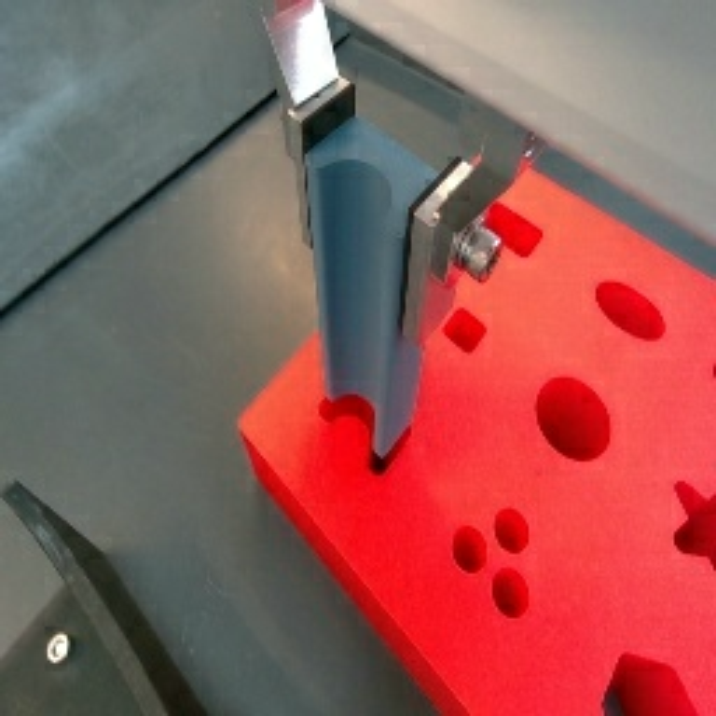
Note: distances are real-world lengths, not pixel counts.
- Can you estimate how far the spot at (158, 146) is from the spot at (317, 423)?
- approx. 10.4 inches
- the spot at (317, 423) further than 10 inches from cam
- no
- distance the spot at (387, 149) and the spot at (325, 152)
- approx. 0.7 inches
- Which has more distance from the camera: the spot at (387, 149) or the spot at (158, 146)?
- the spot at (158, 146)
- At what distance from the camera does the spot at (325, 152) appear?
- approx. 5.2 inches
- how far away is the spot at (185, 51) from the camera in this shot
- approx. 15.0 inches
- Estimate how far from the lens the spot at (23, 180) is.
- approx. 12.5 inches
